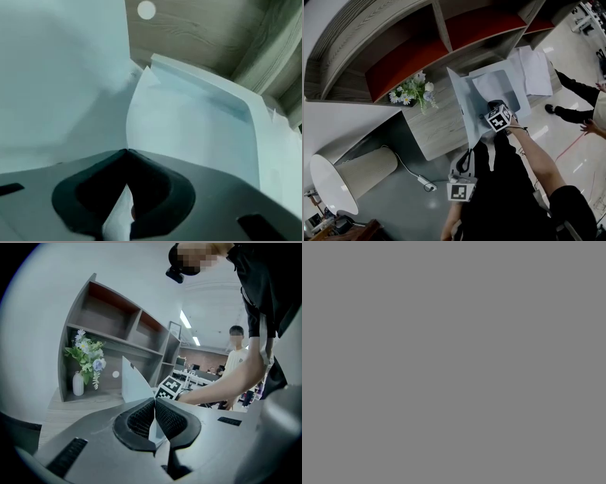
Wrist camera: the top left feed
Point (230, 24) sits 206 millimetres from the camera.
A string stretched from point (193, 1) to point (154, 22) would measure 111 millimetres.
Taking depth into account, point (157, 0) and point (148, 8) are 31 millimetres apart.
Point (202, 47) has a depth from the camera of 275 millimetres.
